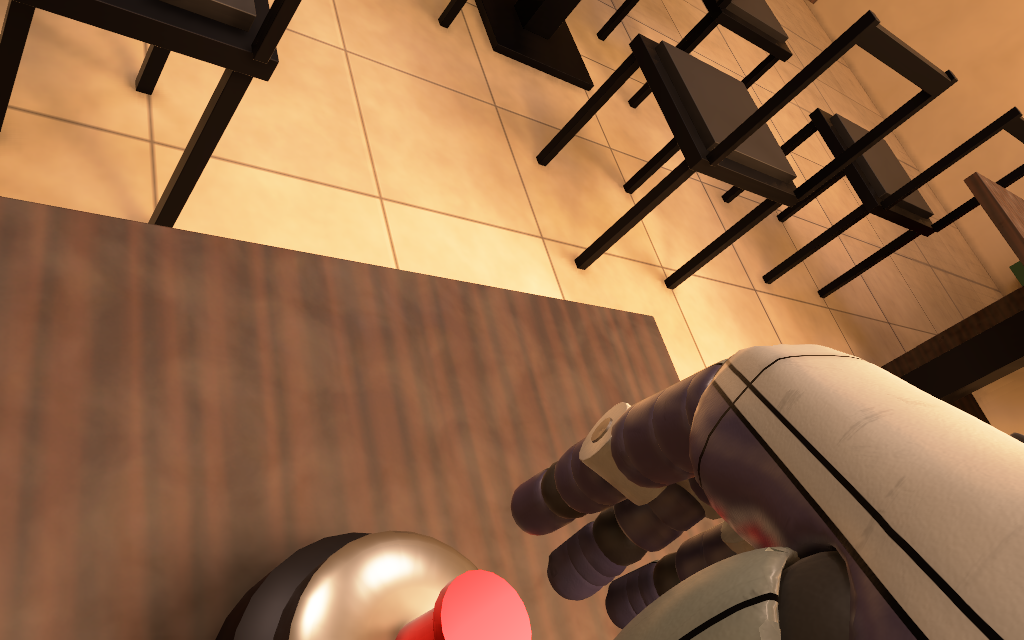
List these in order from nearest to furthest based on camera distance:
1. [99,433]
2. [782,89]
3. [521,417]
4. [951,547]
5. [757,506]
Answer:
[951,547]
[757,506]
[99,433]
[521,417]
[782,89]

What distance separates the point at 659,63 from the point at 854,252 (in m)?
2.029

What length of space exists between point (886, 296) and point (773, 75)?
61.65 inches

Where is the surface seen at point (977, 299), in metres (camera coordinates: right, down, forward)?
(2.629, -0.116, 4.480)

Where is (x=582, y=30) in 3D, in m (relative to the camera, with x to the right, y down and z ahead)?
(0.277, -1.137, 3.116)

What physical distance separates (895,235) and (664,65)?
8.898 ft

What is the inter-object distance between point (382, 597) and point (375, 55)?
1.993m

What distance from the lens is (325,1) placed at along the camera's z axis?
213.0cm

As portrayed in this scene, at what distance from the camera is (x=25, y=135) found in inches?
53.14

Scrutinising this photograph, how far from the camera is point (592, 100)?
2.191 meters

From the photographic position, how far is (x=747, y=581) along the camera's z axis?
0.080 m

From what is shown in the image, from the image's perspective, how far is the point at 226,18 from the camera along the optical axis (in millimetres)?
1070

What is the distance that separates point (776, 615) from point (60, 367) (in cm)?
40.5

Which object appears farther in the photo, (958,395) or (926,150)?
(926,150)

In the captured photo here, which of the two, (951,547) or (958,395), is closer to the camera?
(951,547)

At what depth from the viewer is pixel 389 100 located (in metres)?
2.058

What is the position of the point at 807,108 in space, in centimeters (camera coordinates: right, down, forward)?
(168.2, -120.4, 451.6)

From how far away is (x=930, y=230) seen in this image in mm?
2808

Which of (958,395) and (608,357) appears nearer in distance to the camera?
(608,357)

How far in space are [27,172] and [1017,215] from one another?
244.5cm

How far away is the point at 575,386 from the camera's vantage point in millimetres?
633

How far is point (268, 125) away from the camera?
1.729 meters

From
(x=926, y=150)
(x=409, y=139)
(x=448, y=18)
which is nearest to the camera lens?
(x=409, y=139)
